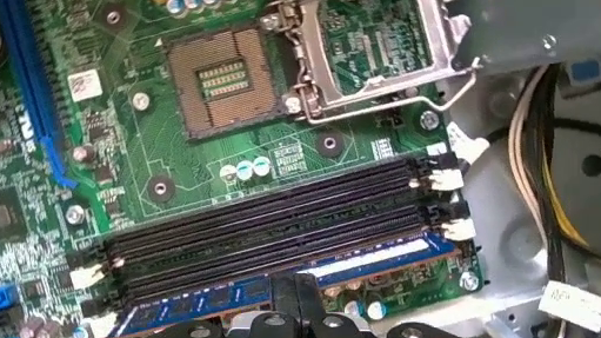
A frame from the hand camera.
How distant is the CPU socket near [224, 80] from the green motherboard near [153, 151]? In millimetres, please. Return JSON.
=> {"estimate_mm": 43}
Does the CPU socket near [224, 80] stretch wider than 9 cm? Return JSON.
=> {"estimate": false}
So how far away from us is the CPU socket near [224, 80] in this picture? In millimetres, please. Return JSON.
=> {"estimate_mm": 198}
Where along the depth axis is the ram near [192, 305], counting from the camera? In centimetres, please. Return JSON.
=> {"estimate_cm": 18.0}
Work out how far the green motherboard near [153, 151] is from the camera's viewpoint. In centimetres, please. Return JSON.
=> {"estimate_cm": 20.1}
